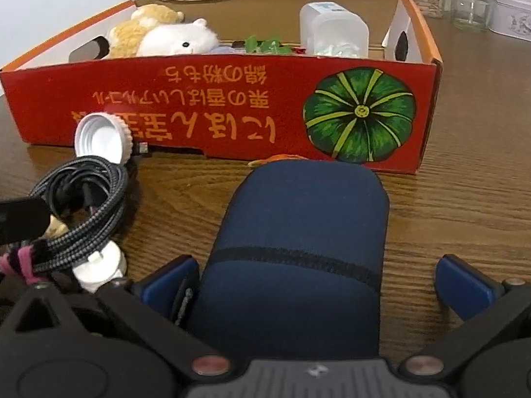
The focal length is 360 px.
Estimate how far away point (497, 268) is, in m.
0.159
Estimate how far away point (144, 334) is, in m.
0.062
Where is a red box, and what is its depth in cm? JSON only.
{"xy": [225, 106], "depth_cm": 19.9}
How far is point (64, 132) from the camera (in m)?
0.229
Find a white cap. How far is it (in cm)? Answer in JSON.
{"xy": [105, 264], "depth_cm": 14.6}
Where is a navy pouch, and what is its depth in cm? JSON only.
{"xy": [290, 284], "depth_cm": 11.5}
